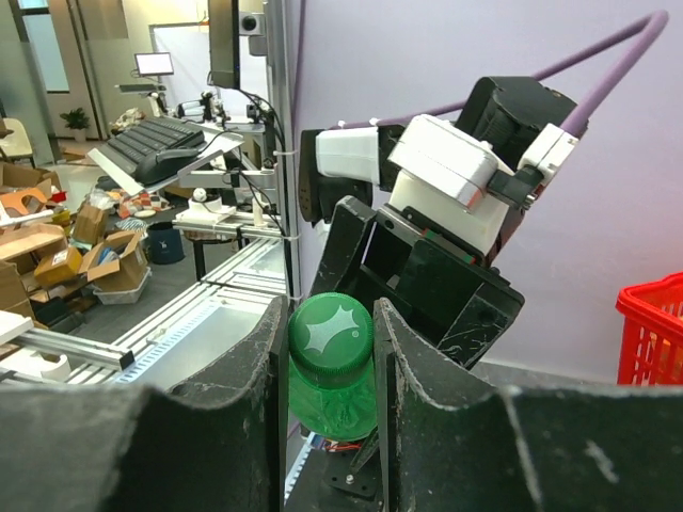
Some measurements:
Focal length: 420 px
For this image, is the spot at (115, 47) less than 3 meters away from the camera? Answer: no
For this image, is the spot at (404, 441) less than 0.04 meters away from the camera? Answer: no
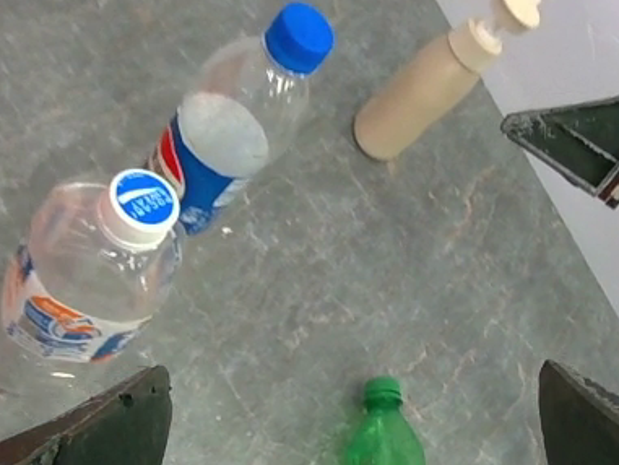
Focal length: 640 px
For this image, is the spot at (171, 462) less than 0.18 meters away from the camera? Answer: no
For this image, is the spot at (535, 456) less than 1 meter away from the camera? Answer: yes
